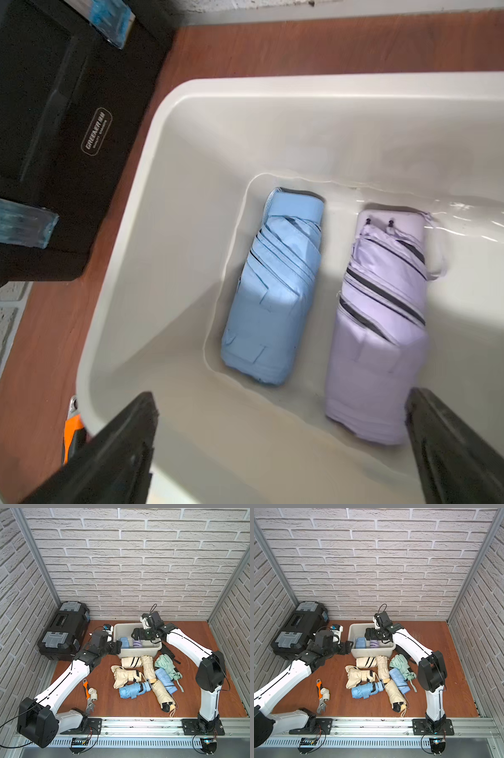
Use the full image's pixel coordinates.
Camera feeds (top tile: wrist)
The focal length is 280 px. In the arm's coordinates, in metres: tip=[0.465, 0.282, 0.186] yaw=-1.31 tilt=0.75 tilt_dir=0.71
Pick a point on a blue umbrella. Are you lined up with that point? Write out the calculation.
Blue umbrella: pixel (275, 296)
Where the gripper would land if lowered vertically: (352, 353)
Offset right in the image ≈ -0.065 m
Offset up in the image ≈ 0.041 m
Image right, in the arm's axes = (cos(yaw), sin(yaw)) = (cos(-1.31), sin(-1.31)) = (0.258, -0.966)
Image up, in the arm's axes = (-sin(yaw), cos(yaw)) = (0.966, 0.258)
Move = offset right · image right + offset up · image up = -0.065 · (0.258, -0.966) + 0.041 · (0.966, 0.258) = (0.023, 0.073) m
Target = tip + move = (0.465, 0.282) + (0.023, 0.073) = (0.488, 0.355) m
Length of the move = √(0.023² + 0.073²) = 0.077 m
Lined up (within 0.02 m)? 0.077 ≥ 0.02, so no
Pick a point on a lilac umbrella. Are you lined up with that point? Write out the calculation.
Lilac umbrella: pixel (380, 331)
Where the gripper would land if lowered vertically: (352, 353)
Offset right in the image ≈ 0.022 m
Offset up in the image ≈ 0.017 m
Image right, in the arm's axes = (cos(yaw), sin(yaw)) = (cos(-1.31), sin(-1.31)) = (0.258, -0.966)
Image up, in the arm's axes = (-sin(yaw), cos(yaw)) = (0.966, 0.258)
Move = offset right · image right + offset up · image up = 0.022 · (0.258, -0.966) + 0.017 · (0.966, 0.258) = (0.022, -0.017) m
Target = tip + move = (0.465, 0.282) + (0.022, -0.017) = (0.487, 0.265) m
Length of the move = √(0.022² + (-0.017)²) = 0.028 m
Lined up (within 0.02 m)? 0.028 ≥ 0.02, so no
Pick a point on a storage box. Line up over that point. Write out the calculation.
Storage box: pixel (332, 81)
Where the gripper would land if lowered vertically: (352, 353)
Offset right in the image ≈ 0.012 m, after correcting for the viewing angle (in raw pixels, the point is left of the landing spot)
Offset up in the image ≈ 0.139 m
Image right, in the arm's axes = (cos(yaw), sin(yaw)) = (cos(-1.31), sin(-1.31)) = (0.258, -0.966)
Image up, in the arm's axes = (-sin(yaw), cos(yaw)) = (0.966, 0.258)
Move = offset right · image right + offset up · image up = 0.012 · (0.258, -0.966) + 0.139 · (0.966, 0.258) = (0.137, 0.024) m
Target = tip + move = (0.465, 0.282) + (0.137, 0.024) = (0.602, 0.306) m
Length of the move = √(0.137² + 0.024²) = 0.139 m
Lined up already (within 0.02 m)? 0.139 ≥ 0.02, so no
